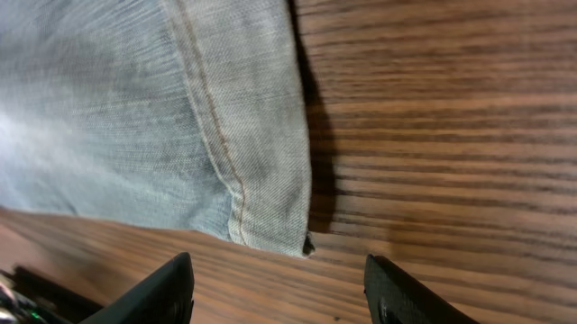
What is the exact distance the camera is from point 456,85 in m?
0.065

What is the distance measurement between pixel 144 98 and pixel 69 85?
0.046 metres

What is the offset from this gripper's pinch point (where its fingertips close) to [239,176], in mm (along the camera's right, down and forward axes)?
(-15, -30, 4)

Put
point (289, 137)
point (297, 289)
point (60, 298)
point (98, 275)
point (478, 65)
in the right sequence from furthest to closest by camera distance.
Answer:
1. point (60, 298)
2. point (98, 275)
3. point (297, 289)
4. point (289, 137)
5. point (478, 65)

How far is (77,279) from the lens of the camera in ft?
1.061

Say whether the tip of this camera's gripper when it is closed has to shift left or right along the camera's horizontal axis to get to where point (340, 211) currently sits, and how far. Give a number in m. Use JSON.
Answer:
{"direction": "right", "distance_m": 0.019}

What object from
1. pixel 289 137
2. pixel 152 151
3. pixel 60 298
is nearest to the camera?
pixel 289 137

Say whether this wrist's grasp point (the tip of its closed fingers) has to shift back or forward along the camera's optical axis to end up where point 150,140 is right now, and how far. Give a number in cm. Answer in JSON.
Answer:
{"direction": "forward", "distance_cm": 1.9}

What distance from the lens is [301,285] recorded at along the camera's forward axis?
134 mm

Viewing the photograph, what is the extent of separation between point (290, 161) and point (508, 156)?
0.182ft

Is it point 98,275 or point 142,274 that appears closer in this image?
point 142,274

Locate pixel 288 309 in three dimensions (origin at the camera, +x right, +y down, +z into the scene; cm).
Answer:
(0.2, 7.7, 15.1)

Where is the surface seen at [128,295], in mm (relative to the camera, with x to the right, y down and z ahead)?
(-35, 30, 64)

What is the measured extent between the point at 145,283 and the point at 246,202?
0.040 meters

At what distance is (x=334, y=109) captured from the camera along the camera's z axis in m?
0.081

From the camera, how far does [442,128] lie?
2.81 inches

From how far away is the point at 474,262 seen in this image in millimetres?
87

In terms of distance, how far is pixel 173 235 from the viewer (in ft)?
0.535

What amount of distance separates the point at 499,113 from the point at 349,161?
0.126 feet

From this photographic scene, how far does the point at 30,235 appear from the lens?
307 millimetres

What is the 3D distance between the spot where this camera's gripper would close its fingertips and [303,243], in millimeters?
10

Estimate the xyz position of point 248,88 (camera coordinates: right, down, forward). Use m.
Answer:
(-0.011, -0.021, 0.085)

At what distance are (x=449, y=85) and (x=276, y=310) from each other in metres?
0.141

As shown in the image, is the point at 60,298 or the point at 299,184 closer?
the point at 299,184

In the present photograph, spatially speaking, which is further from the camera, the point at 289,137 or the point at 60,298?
the point at 60,298

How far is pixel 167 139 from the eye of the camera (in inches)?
4.31

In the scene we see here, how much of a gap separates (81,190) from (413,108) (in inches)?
7.11
